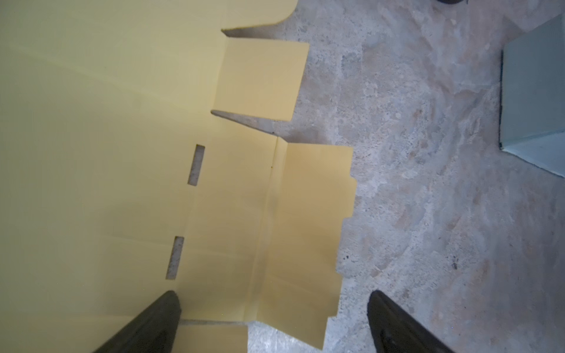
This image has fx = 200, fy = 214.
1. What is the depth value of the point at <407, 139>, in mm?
161 millimeters
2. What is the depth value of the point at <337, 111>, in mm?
139 millimeters
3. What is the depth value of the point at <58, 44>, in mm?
88 millimeters
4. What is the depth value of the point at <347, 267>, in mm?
135 millimeters
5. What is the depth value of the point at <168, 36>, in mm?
102 millimeters
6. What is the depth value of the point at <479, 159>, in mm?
191 millimeters
